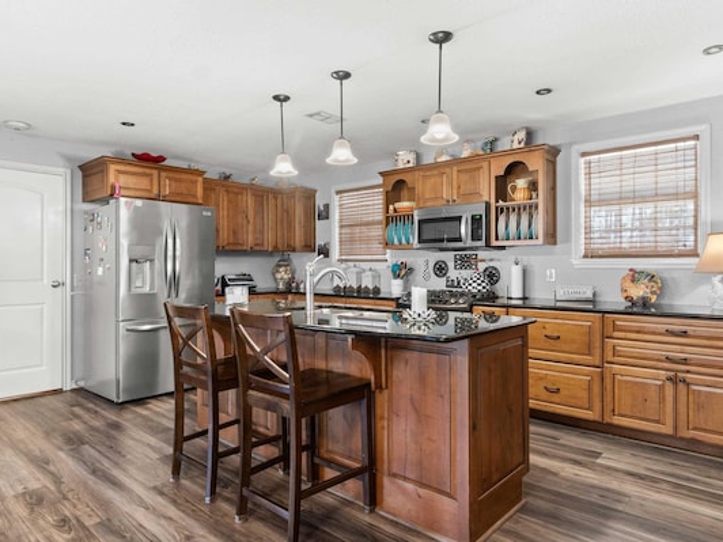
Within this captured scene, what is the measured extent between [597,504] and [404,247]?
3.14 meters

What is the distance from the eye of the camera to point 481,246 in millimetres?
4606

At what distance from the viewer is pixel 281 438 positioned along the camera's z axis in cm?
283

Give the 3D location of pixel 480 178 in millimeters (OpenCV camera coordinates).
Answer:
(1102, -854, 4640)

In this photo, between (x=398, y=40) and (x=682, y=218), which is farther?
(x=682, y=218)

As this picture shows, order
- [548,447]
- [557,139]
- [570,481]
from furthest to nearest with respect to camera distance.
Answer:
[557,139], [548,447], [570,481]

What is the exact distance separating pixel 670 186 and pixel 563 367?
1.66 meters

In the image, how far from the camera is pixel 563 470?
295 cm

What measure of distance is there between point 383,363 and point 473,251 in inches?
112

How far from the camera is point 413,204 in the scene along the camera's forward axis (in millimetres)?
5179

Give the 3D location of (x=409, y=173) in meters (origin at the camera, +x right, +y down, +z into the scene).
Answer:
(0.50, -1.01, 5.17)

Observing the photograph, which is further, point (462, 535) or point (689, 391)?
point (689, 391)

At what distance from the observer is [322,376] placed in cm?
250

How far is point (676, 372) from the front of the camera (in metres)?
3.27

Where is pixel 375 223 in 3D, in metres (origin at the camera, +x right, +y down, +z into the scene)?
(0.17, -0.56, 5.93)

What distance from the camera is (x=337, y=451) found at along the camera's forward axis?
2662 mm

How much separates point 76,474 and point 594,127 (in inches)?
181

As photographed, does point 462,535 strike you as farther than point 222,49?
No

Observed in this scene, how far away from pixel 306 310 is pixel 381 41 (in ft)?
5.36

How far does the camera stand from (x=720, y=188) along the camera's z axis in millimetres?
3677

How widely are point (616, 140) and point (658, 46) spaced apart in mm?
1345

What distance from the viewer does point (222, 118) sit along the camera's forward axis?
4245 millimetres

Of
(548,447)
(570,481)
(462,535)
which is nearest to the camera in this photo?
(462,535)
